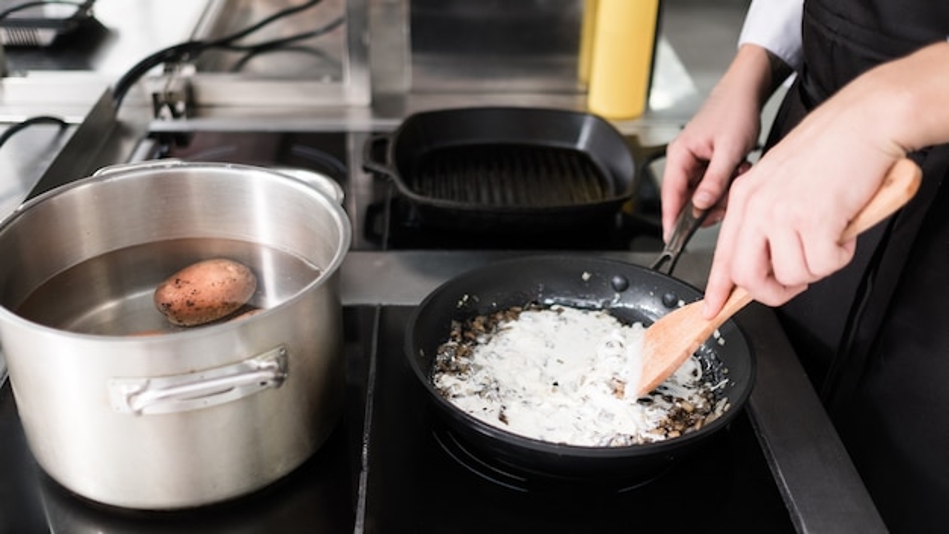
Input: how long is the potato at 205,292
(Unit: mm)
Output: At its longest, the potato at 205,292 measures roughly 84 millimeters.
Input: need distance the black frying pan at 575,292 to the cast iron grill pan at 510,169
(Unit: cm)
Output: The direct distance between the black frying pan at 575,292 and the cast iron grill pan at 510,169 works out to 28.9 centimeters.
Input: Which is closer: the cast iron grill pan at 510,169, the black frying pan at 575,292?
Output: Weighing the cast iron grill pan at 510,169 against the black frying pan at 575,292 for camera distance, the nearer is the black frying pan.
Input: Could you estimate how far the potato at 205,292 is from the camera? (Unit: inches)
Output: The distance between the lens and the potato at 205,292 is 44.1 inches.
